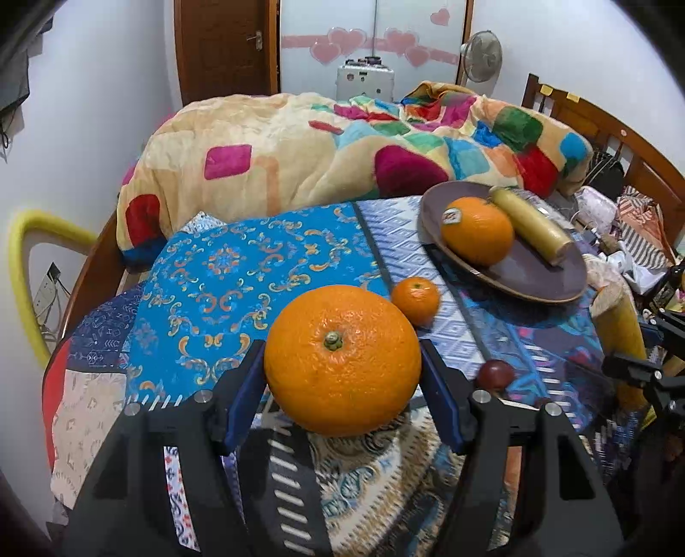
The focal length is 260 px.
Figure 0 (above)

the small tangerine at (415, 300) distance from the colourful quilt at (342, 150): 35.6 centimeters.
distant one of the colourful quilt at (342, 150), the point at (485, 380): The colourful quilt at (342, 150).
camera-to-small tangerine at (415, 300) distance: 16.0 centimeters.
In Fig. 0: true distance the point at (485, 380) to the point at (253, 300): 16.7 centimeters.
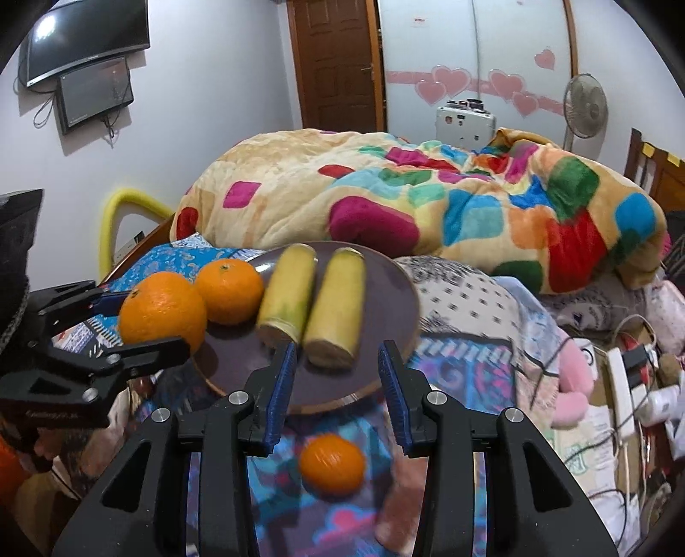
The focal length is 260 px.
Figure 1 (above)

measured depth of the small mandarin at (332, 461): 10.9 centimeters.
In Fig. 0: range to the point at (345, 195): 41.6 centimeters.
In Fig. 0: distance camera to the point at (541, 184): 50.0 centimeters.
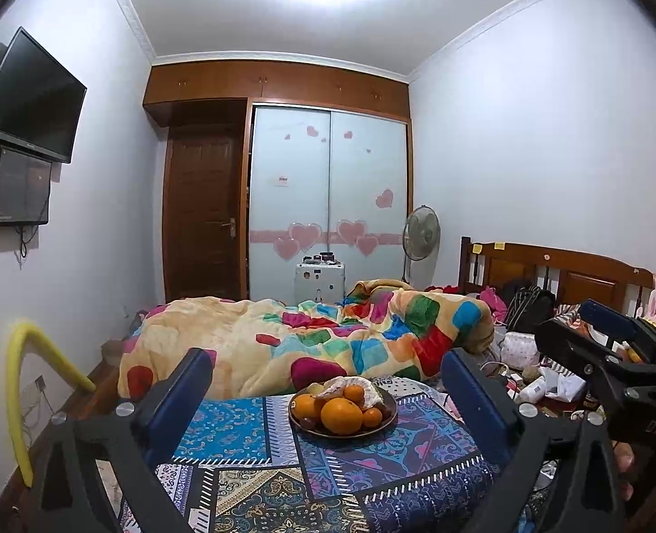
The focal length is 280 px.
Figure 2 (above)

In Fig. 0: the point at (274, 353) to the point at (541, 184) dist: 71.8 centimeters.
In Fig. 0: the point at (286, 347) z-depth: 9.2 centimeters.
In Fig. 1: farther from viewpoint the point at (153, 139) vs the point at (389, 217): The point at (153, 139).
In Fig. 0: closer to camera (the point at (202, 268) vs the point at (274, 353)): The point at (274, 353).
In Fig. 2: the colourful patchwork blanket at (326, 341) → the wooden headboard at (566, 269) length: 124.9 centimeters.
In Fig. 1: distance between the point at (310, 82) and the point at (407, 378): 286.6 centimeters.
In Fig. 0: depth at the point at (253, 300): 18.6 centimeters.
